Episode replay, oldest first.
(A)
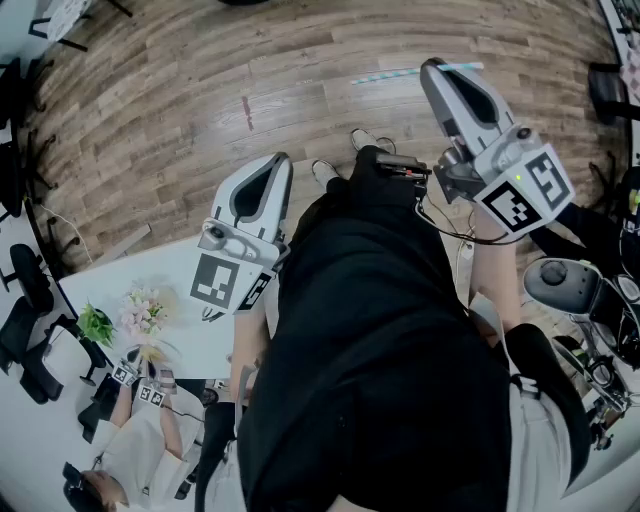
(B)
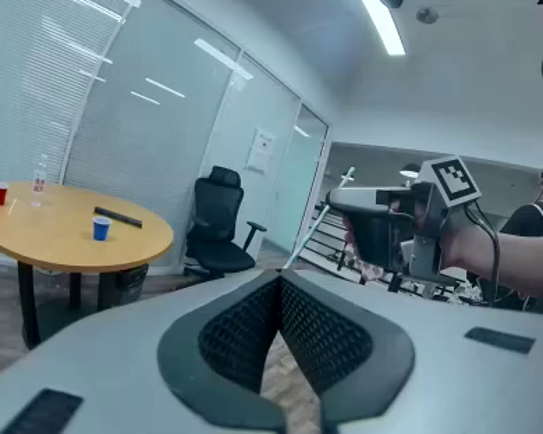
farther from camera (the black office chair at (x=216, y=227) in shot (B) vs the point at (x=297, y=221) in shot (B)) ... The point at (x=297, y=221) in shot (B)
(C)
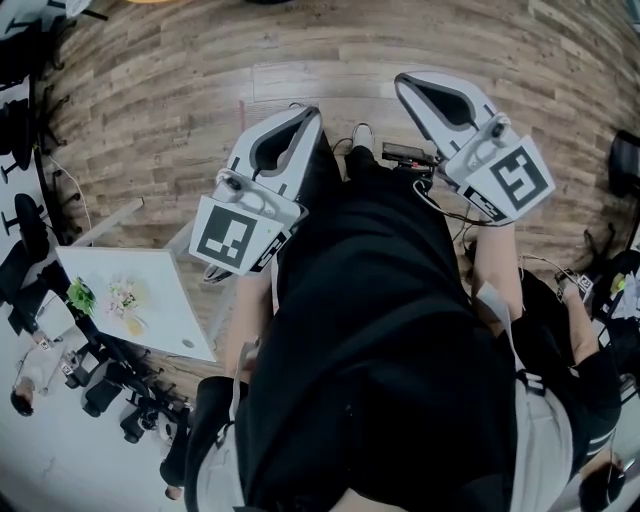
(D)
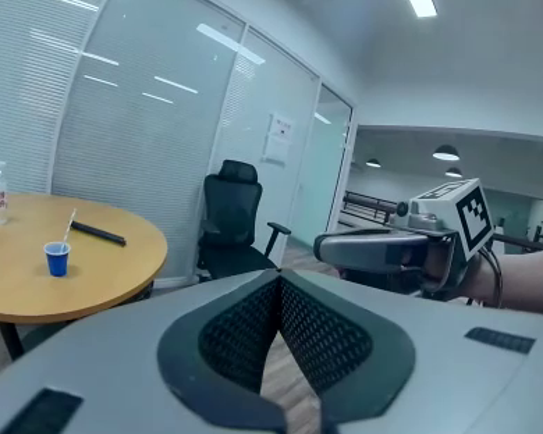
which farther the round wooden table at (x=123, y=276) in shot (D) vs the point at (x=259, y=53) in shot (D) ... The point at (x=259, y=53) in shot (D)
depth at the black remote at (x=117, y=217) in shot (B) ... 0.96 m
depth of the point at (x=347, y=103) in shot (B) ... 3.16 m
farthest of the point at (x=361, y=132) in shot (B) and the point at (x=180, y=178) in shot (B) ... The point at (x=361, y=132) in shot (B)
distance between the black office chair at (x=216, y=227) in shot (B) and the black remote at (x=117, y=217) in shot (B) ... 1.10 m
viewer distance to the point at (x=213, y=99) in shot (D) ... 1.45 m
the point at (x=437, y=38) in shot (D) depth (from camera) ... 1.72 m
